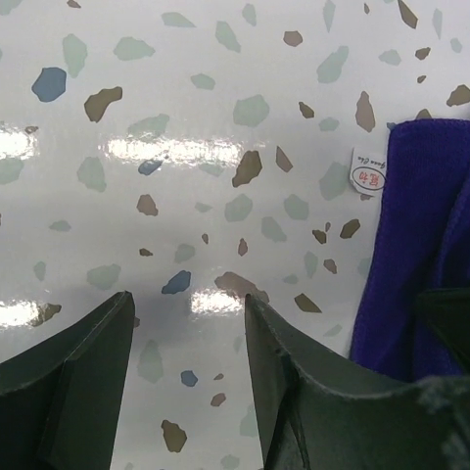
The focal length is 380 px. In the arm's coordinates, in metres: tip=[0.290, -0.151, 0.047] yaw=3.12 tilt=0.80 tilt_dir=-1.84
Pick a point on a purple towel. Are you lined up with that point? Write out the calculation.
Purple towel: at (447, 224)
Going straight down, the gripper lands at: (171, 283)
Offset right in the image ≈ 0.144 m
Offset up in the image ≈ 0.028 m
Image right, in the arm's axes = (cos(yaw), sin(yaw)) = (cos(3.12), sin(3.12)) = (-1.000, 0.022)
Image up, in the arm's axes = (-sin(yaw), cos(yaw)) = (-0.022, -1.000)
Move = offset right × image right + offset up × image up = 0.144 × (-1.000, 0.022) + 0.028 × (-0.022, -1.000) = (-0.145, -0.025) m
New position = tip + move = (0.290, -0.151) + (-0.145, -0.025) = (0.145, -0.176) m
Distance to move = √((-0.145)² + (-0.025)²) = 0.147 m
Lined up (within 0.02 m)? 0.147 ≥ 0.02, so no
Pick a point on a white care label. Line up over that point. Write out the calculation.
White care label: at (366, 164)
Going straight down, the gripper lands at: (171, 283)
Offset right in the image ≈ 0.107 m
Offset up in the image ≈ 0.060 m
Image right, in the arm's axes = (cos(yaw), sin(yaw)) = (cos(3.12), sin(3.12)) = (-1.000, 0.022)
Image up, in the arm's axes = (-sin(yaw), cos(yaw)) = (-0.022, -1.000)
Move = offset right × image right + offset up × image up = 0.107 × (-1.000, 0.022) + 0.060 × (-0.022, -1.000) = (-0.108, -0.058) m
New position = tip + move = (0.290, -0.151) + (-0.108, -0.058) = (0.182, -0.209) m
Distance to move = √((-0.108)² + (-0.058)²) = 0.123 m
Lined up before the move (within 0.02 m)? 0.123 ≥ 0.02, so no
